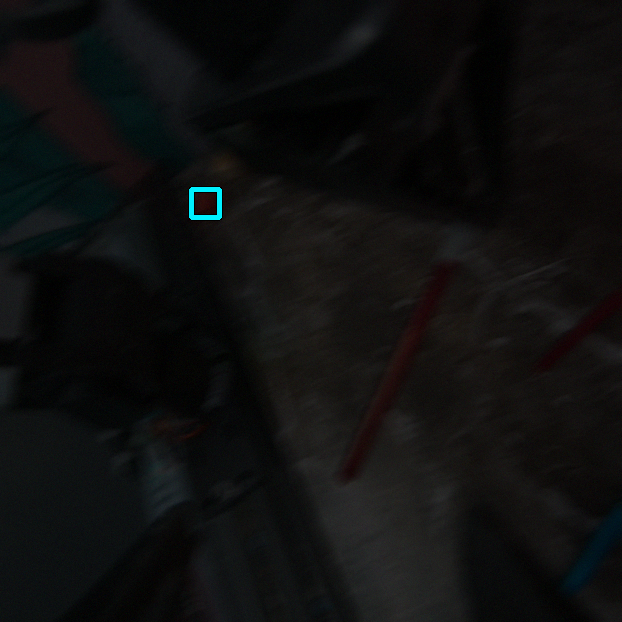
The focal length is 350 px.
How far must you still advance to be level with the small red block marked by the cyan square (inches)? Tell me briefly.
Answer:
12.9 inches in the pointing direction.
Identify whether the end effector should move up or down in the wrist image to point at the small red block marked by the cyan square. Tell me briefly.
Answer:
Move up in the image.
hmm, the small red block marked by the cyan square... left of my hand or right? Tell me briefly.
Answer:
Hmm, left.
